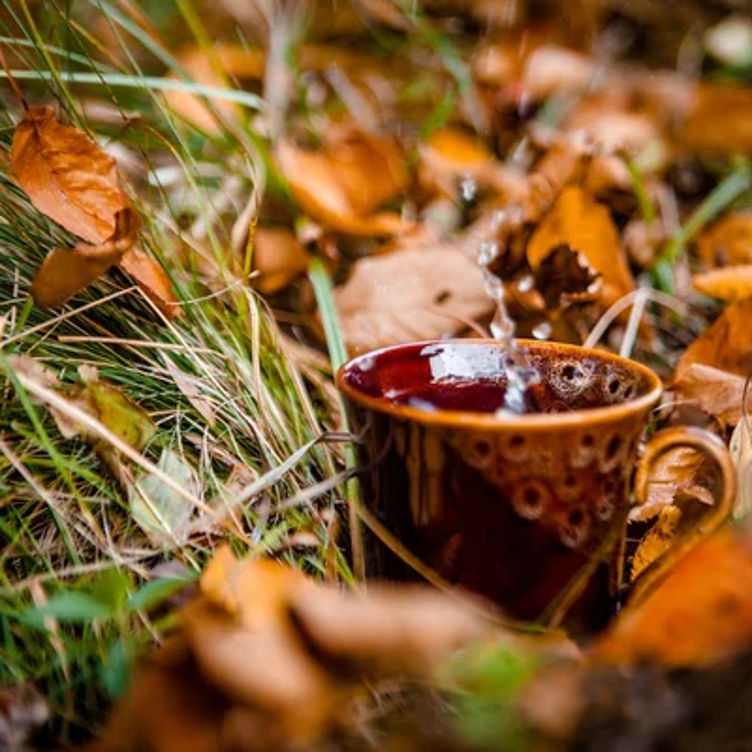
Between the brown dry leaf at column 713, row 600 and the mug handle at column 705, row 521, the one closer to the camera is the brown dry leaf.
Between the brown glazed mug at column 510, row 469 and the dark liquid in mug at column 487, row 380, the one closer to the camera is the brown glazed mug.
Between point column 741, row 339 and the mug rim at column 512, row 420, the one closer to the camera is the mug rim at column 512, row 420.
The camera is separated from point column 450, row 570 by 23.6 centimeters.
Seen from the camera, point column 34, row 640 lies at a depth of 23.1 centimeters.
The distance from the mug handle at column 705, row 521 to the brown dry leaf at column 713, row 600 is 5.0 centimeters.
